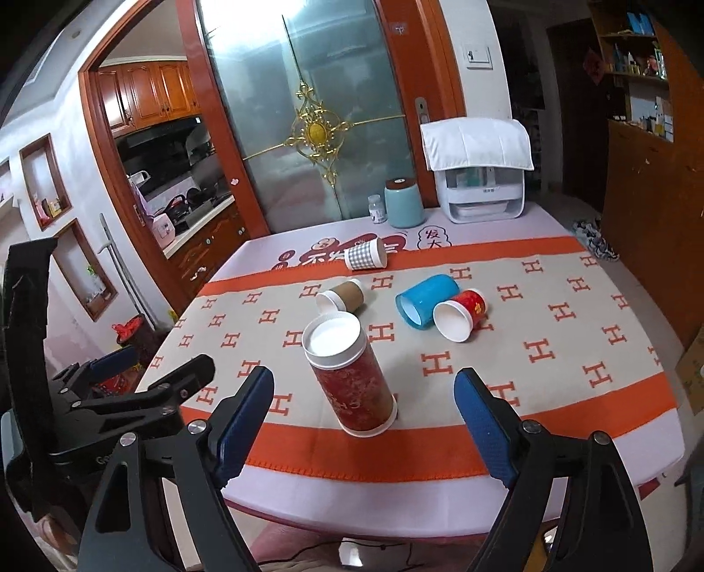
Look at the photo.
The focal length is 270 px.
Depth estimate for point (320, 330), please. ~29.0cm.
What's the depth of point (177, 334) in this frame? ~65.7cm.
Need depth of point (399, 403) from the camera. ~37.8cm.
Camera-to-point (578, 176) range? ~224.5cm.
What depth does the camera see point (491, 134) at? ~56.6cm.
